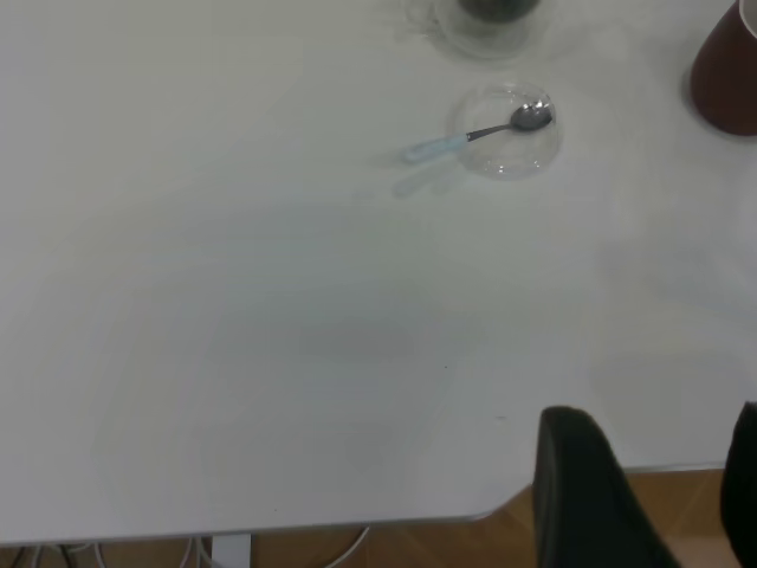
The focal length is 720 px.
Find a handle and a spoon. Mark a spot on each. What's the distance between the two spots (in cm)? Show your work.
Handle: at (427, 150), depth ≈ 55.3 cm
Spoon: at (529, 117), depth ≈ 56.3 cm
Gap in the image plane ≈ 8.4 cm
Depth gap = 56.3 - 55.3 = 1.0 cm
Distance = √(gap in the image plane² + depth gap²) = √(8.4² + 1.0²) = 8.5 cm
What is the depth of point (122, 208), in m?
0.527
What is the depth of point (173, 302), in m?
0.497
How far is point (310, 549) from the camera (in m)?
1.030
